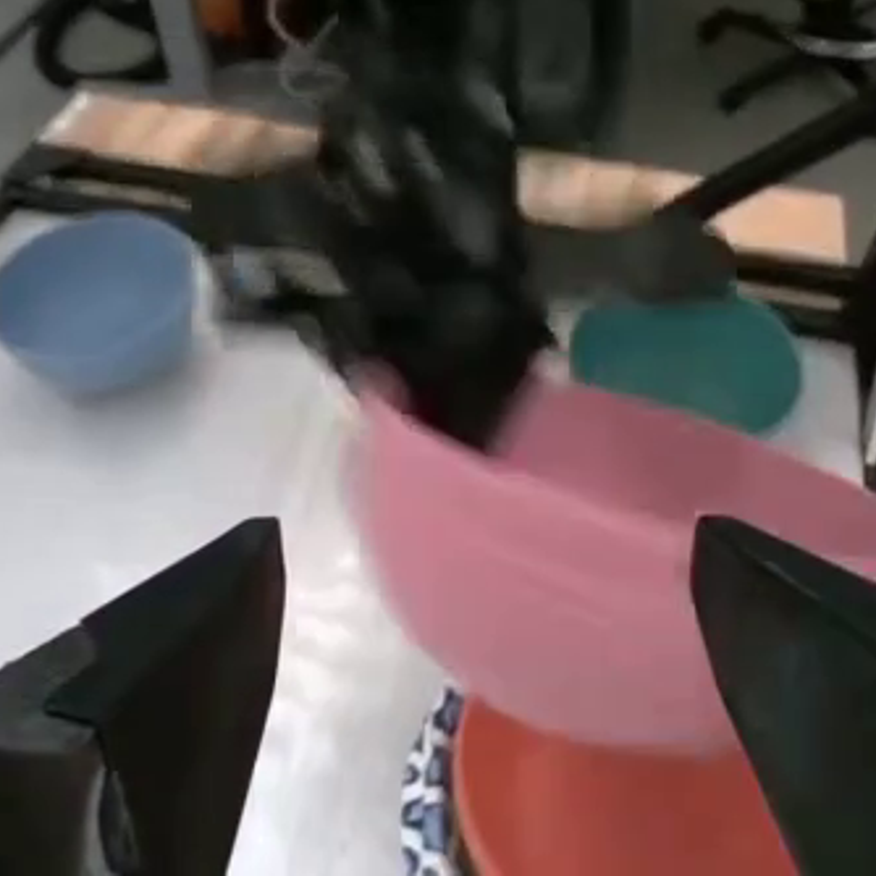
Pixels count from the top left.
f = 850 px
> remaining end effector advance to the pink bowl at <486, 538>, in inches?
approx. 2.9 inches
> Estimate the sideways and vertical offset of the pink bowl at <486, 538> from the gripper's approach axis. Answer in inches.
0.3 inches right / 1.5 inches down
